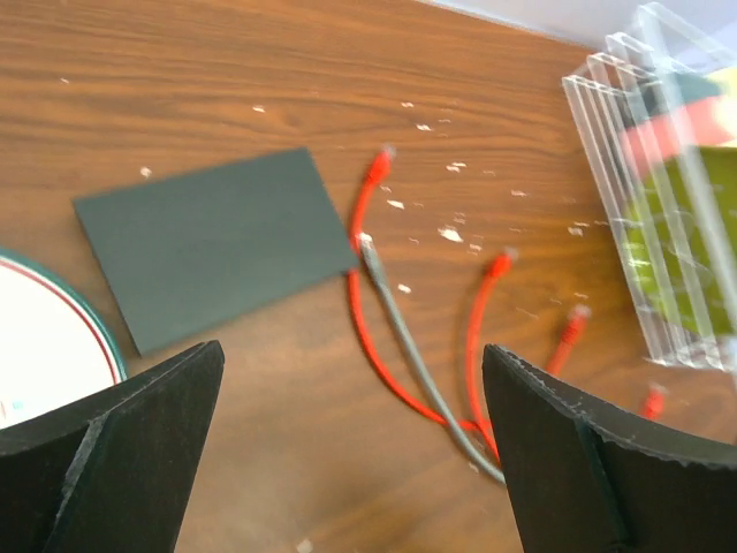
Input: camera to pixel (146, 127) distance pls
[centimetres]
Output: Approximately 30.9 centimetres.
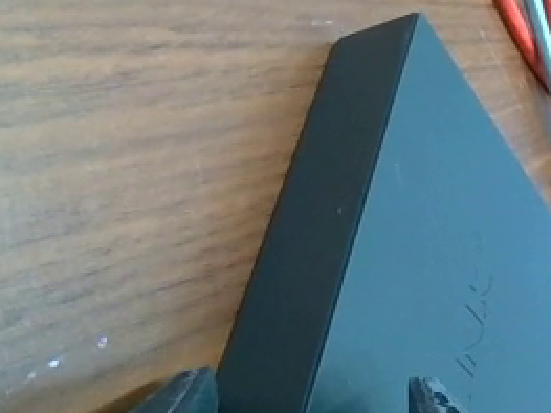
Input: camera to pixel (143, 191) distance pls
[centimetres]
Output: Approximately 15.3 centimetres.
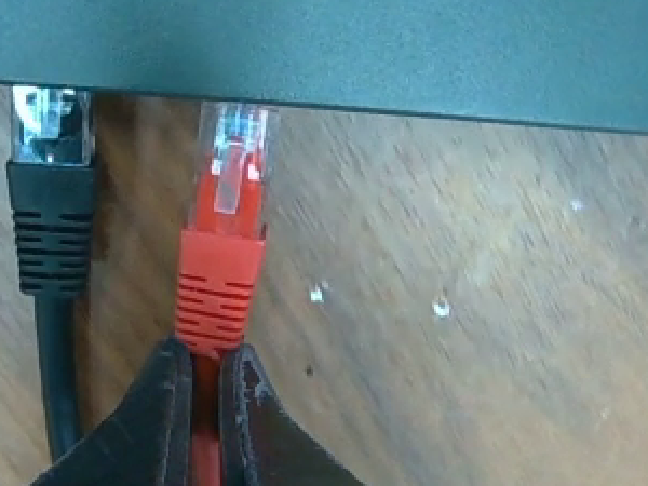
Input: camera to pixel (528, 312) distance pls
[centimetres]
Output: Approximately 15.7 centimetres.
